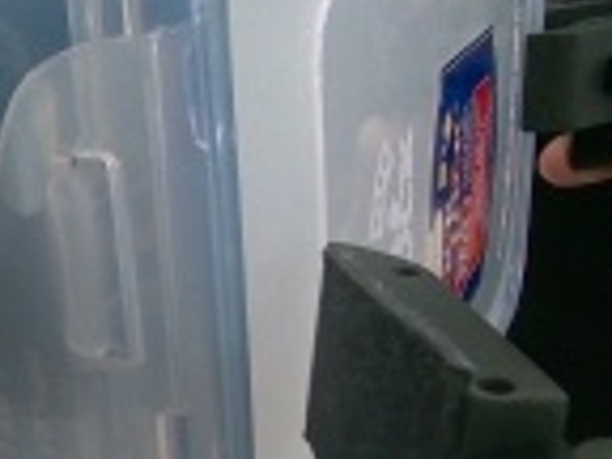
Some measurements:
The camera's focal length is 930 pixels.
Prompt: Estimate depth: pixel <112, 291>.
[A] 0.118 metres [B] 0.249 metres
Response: [A] 0.118 metres

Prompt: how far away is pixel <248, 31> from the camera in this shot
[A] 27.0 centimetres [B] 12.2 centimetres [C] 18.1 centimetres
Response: [B] 12.2 centimetres

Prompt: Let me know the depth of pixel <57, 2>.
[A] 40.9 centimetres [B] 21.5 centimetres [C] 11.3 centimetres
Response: [C] 11.3 centimetres

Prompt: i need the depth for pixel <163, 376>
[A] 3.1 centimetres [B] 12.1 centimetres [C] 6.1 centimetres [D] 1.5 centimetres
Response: [B] 12.1 centimetres

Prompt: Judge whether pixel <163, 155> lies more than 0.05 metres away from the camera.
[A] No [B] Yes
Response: [B] Yes

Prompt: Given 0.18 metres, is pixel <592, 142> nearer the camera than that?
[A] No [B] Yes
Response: [A] No

